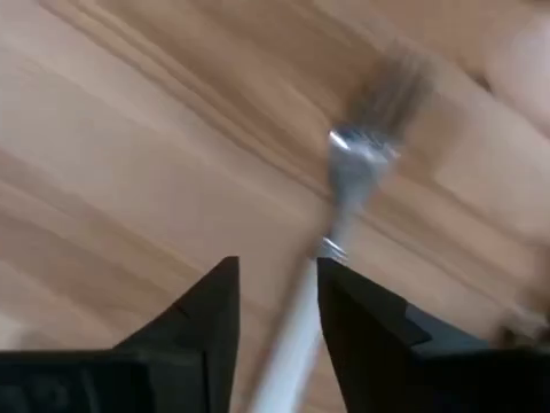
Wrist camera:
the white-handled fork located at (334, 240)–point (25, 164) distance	12.3 centimetres
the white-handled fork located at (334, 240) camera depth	15.7 centimetres
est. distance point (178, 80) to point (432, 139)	10.8 centimetres
